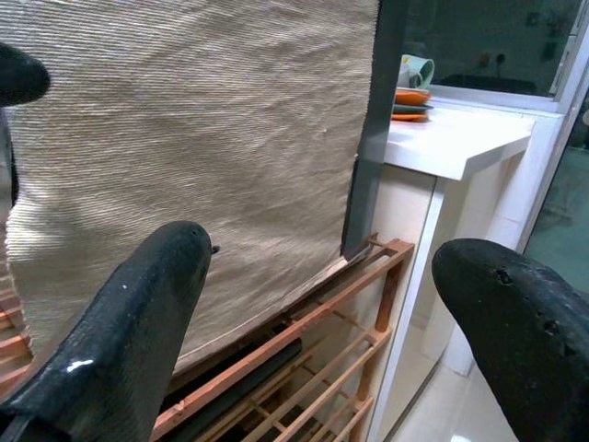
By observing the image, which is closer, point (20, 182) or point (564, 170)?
point (20, 182)

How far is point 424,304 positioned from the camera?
2.303ft

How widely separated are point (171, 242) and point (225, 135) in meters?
0.19

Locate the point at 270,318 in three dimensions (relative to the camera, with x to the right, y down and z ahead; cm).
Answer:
(-2.2, 10.1, 36.7)

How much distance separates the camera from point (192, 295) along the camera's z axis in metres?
0.09

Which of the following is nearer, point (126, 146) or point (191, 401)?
point (126, 146)

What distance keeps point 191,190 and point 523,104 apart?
3.160 ft

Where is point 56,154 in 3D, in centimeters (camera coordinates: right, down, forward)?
(-12.5, -3.3, 19.3)

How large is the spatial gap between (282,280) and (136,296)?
304 millimetres

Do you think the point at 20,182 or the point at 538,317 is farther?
the point at 20,182

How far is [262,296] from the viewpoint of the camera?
0.35 m

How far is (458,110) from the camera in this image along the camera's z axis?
39.11 inches

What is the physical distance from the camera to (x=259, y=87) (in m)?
0.27

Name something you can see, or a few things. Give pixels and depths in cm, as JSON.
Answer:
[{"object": "cloth", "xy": [185, 137], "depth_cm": 23.7}]

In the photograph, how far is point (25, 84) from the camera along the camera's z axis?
0.14 m

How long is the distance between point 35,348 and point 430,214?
52.9 centimetres

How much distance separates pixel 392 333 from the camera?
665mm

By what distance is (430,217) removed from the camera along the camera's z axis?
58.5 cm
